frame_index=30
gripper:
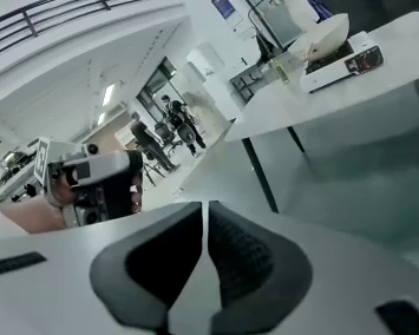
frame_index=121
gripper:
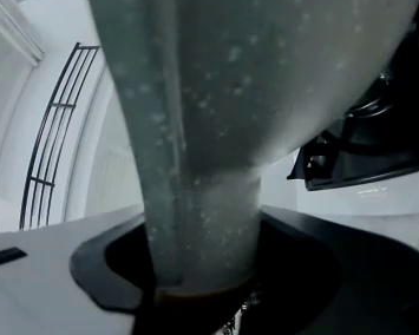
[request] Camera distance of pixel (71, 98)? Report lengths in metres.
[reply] 2.44 m
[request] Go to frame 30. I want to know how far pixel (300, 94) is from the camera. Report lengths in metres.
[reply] 0.71 m
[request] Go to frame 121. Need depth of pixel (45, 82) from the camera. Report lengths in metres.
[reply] 2.47 m
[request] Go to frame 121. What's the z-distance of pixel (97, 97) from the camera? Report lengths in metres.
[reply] 2.28 m
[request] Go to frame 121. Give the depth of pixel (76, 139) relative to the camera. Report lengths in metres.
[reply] 2.12 m
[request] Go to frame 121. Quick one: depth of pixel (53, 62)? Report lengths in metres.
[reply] 2.53 m
